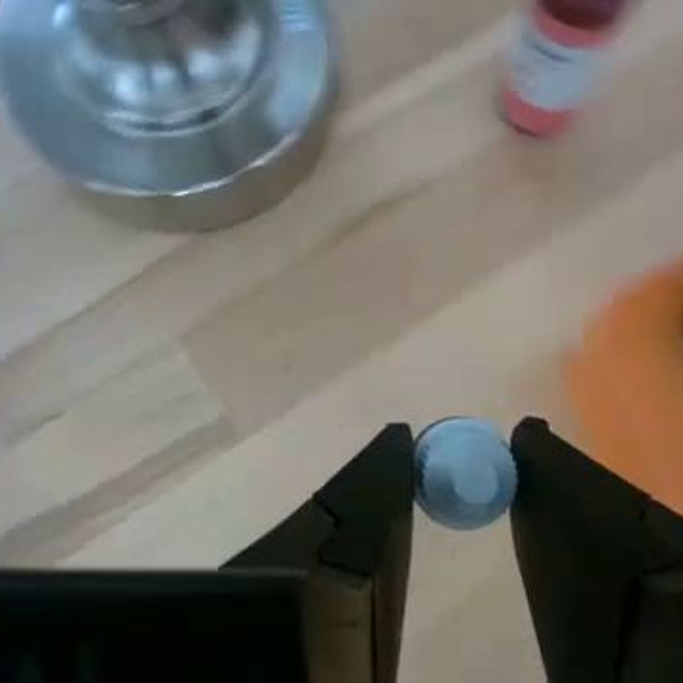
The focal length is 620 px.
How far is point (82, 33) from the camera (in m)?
0.213
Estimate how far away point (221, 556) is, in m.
0.233
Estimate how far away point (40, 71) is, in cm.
22.2
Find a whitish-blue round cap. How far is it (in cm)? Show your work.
Position in the image: (461, 471)
Edge pixels: (465, 418), (465, 530)
Span in pixels = 530 - 418 = 112 px
True span ≈ 1.7 cm
Distance from the camera = focal length * true span / span in pixels = 620 * 1.7 / 112 = 9.4 cm
